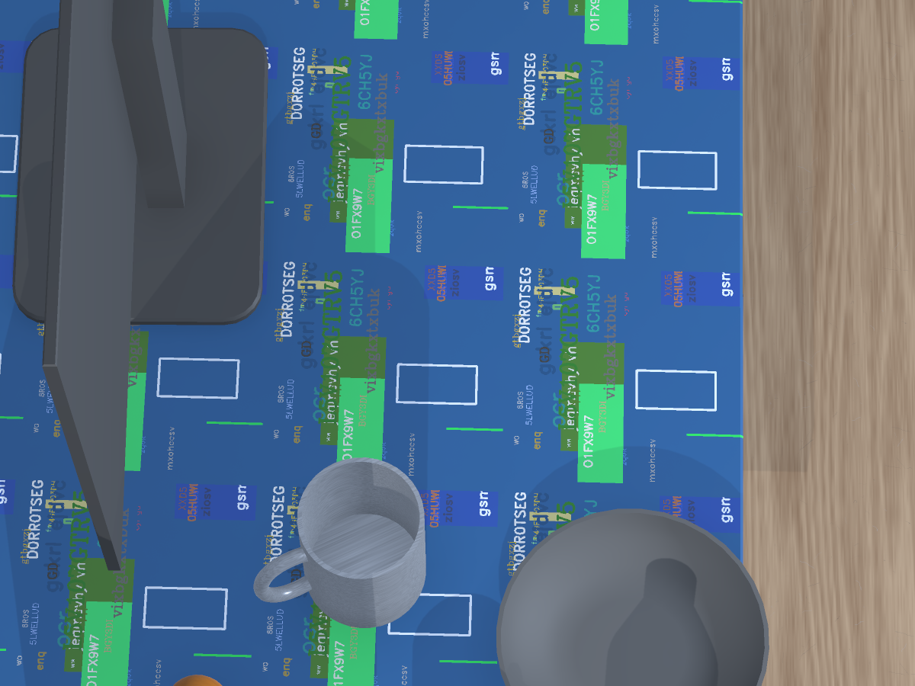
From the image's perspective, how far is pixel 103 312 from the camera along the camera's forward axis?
7.038ft

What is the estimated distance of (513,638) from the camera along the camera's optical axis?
230.5 centimetres

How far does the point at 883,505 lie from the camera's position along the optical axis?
3.11 m

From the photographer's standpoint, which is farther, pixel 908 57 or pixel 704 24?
pixel 908 57

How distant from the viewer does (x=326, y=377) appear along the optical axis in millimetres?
2394

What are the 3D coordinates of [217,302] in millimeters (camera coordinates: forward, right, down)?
(2402, -163, -27)

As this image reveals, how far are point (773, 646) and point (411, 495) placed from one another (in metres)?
0.87

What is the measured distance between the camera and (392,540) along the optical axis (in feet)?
7.71

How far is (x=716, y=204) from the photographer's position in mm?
2438

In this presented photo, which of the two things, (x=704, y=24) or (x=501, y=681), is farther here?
(x=704, y=24)

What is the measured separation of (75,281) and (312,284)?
443mm

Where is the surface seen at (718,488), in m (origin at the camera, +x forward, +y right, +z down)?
(2.366, 0.175, 0.097)

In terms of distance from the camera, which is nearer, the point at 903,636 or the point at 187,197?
the point at 187,197

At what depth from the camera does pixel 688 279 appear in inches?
95.22

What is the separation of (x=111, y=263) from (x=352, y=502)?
25.2 centimetres

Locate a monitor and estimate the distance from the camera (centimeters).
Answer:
(133, 208), 233.4 centimeters

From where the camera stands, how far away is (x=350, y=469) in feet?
7.43

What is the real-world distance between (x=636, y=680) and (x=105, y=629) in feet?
1.15
